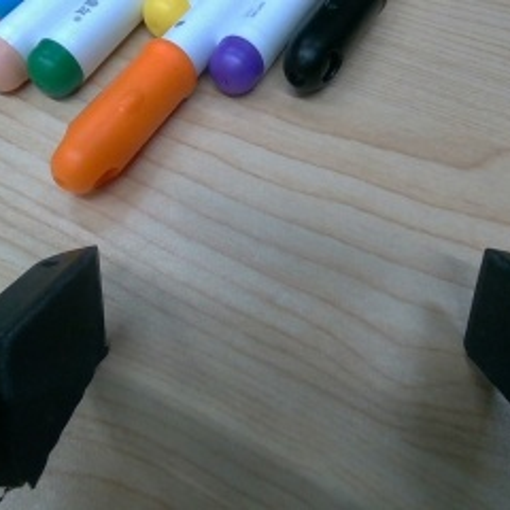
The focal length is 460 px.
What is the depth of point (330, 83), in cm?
13.9
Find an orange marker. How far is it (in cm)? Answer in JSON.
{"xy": [113, 128], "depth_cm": 11.4}
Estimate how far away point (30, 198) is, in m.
0.12
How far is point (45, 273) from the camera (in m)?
0.08
